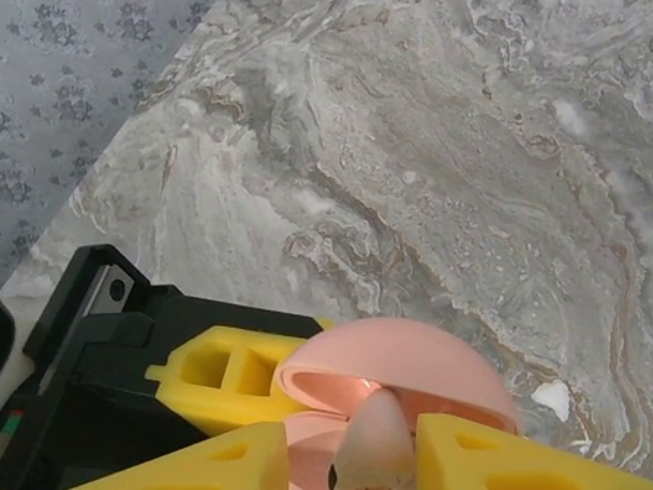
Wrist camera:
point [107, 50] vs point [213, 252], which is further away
Point [107, 50].
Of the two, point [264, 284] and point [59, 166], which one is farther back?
Point [59, 166].
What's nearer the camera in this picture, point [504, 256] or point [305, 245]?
Point [504, 256].
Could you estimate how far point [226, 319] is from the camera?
Approximately 5.2 inches.
